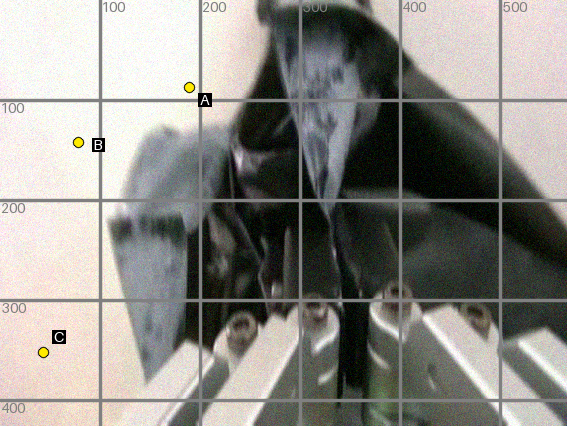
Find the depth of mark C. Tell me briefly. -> About 52.1 centimeters.
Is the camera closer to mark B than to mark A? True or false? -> false
